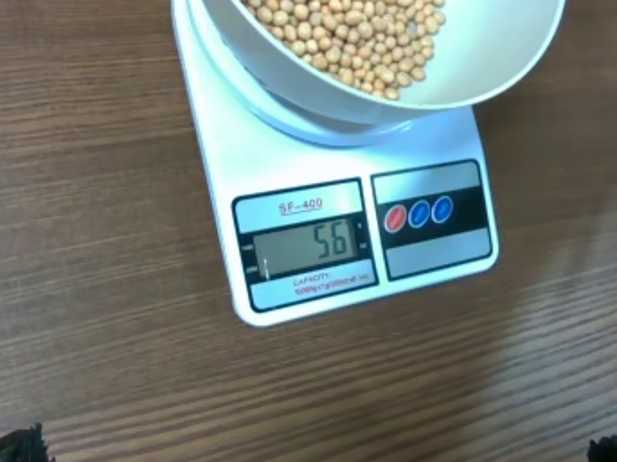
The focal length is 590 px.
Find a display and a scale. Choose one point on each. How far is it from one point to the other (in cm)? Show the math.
Display: at (319, 243), depth ≈ 28.6 cm
Scale: at (355, 202), depth ≈ 29.3 cm
Difference in the image plane ≈ 2.8 cm
Depth difference = 29.3 - 28.6 = 0.7 cm
Straight-line distance = √(difference in the image plane² + depth difference²) = √(2.8² + 0.7²) = 2.9 cm
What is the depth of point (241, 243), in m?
0.27
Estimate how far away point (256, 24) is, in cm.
19.4
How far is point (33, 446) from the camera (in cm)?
9.1
